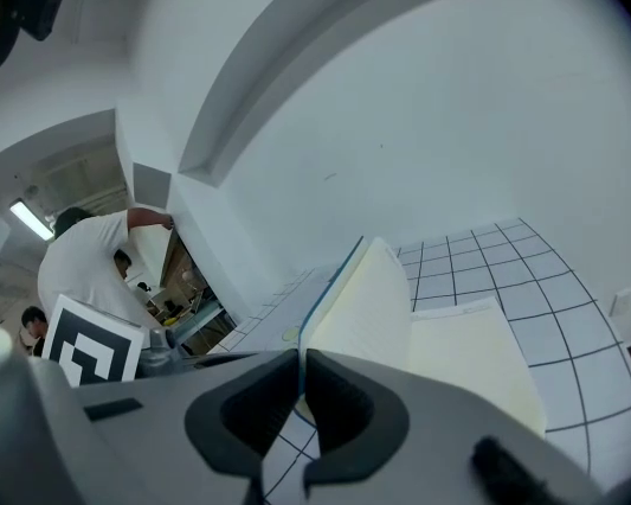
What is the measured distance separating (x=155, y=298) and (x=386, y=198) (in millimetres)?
2148

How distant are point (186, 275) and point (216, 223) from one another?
1295mm

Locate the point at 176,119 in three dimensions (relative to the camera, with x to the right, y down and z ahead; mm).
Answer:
(-567, -574, 529)

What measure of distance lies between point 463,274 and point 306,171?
0.510 metres

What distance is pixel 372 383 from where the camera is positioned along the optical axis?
6.2cm

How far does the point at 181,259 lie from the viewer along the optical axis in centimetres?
174.6

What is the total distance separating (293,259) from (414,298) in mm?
562

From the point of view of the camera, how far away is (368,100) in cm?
37.4

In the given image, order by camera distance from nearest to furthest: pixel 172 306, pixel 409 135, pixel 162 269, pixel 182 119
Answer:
pixel 409 135 → pixel 182 119 → pixel 172 306 → pixel 162 269

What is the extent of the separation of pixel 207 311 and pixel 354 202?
1.176 metres

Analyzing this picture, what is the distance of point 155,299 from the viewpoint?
1.394 meters

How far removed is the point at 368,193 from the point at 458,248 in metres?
0.273

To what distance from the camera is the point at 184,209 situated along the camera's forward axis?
2.442ft

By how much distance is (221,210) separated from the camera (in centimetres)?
82.2

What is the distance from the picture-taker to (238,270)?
821 mm

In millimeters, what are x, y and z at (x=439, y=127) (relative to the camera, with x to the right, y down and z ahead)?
(292, -290, 329)

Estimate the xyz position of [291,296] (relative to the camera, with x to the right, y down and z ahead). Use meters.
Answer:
(-0.077, 0.147, 0.574)

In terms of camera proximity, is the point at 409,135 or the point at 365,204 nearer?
the point at 409,135

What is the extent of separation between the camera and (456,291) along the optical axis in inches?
10.03

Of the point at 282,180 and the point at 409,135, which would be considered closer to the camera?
the point at 409,135

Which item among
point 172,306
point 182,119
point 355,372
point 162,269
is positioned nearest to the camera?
point 355,372

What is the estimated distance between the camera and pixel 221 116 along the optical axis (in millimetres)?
547

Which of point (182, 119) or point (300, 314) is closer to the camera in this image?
point (300, 314)
